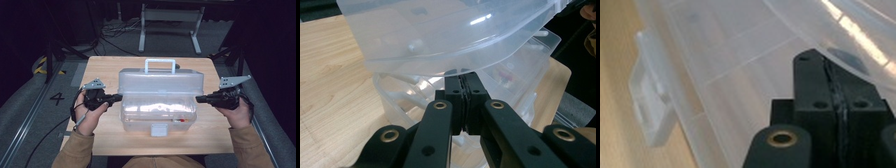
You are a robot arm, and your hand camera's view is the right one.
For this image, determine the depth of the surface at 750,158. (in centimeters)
6.6 cm
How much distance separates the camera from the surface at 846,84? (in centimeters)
9.0 cm
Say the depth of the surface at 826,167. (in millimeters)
81 mm
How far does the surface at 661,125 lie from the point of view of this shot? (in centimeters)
25.7 cm
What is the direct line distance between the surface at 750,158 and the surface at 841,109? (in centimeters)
2.7 cm
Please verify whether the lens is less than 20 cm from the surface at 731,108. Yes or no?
no
